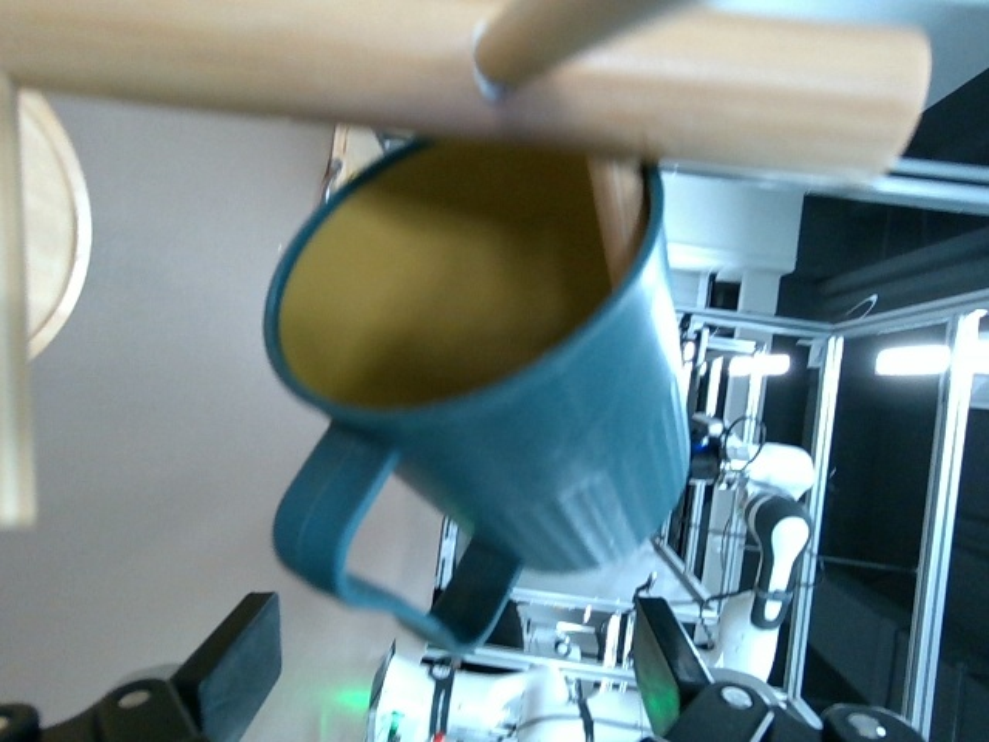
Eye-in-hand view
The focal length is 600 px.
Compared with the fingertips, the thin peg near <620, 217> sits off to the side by 0.033 m to the right.
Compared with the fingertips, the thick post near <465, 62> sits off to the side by 0.005 m to the right.
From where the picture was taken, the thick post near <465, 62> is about 0.092 m away.
